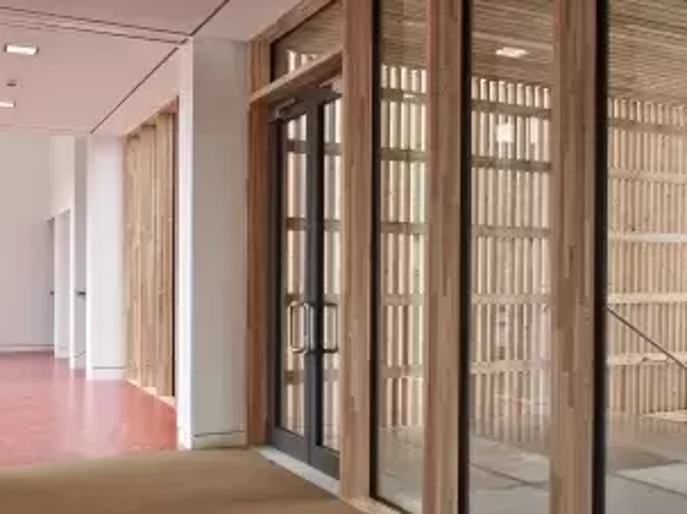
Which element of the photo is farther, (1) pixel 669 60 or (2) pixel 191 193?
(2) pixel 191 193

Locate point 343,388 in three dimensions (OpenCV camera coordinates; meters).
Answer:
(0.01, 0.78, 5.78)

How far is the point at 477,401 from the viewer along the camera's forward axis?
15.4ft

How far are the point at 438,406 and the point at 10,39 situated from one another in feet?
16.4

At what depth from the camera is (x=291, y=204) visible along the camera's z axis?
24.3 feet

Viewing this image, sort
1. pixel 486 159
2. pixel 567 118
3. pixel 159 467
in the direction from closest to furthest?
pixel 567 118 < pixel 486 159 < pixel 159 467

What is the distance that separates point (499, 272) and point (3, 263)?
1531 centimetres

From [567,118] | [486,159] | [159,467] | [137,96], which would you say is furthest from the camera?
[137,96]

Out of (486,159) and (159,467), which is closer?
(486,159)

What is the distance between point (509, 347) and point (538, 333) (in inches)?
14.1

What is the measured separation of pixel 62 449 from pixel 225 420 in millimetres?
1255

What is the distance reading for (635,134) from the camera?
13.8ft

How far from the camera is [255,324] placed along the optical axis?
7584 mm

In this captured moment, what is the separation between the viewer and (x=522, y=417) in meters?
4.44

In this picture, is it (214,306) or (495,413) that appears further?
(214,306)

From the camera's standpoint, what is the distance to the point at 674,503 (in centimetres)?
514

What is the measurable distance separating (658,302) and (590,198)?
1192 millimetres

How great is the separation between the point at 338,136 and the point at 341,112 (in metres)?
0.42

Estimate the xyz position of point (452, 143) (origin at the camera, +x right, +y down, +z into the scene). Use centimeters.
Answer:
(53, -55, 465)

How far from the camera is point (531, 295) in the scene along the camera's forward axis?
4.25m

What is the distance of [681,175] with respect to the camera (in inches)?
175

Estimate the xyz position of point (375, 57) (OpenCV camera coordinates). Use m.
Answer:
(0.19, -1.15, 5.61)

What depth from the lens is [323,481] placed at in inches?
247
